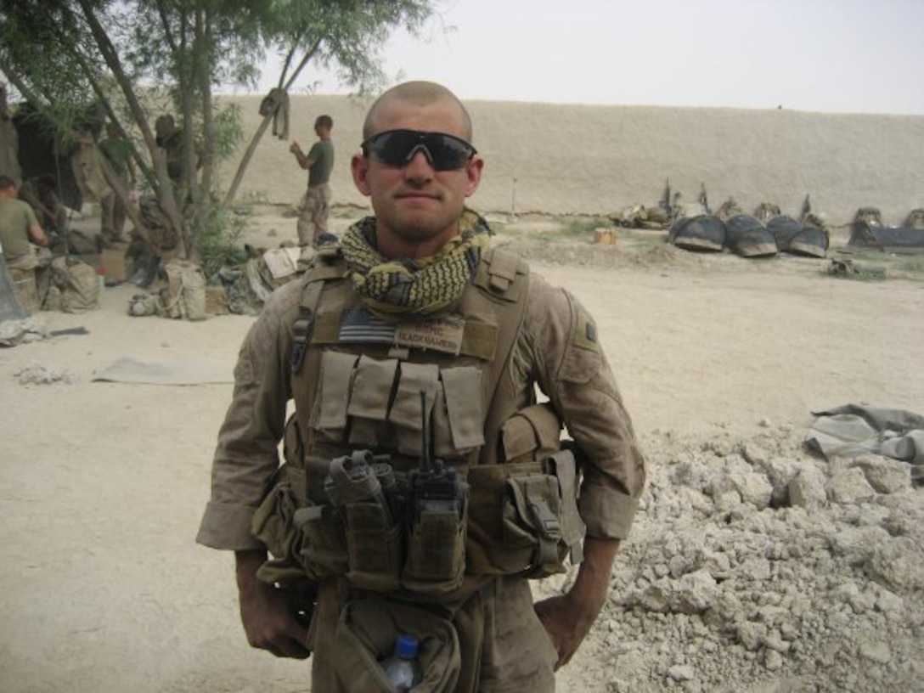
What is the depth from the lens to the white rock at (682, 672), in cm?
282.2
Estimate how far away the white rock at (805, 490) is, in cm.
362.3
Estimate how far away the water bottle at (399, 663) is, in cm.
150.5
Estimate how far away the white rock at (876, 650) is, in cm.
263.7
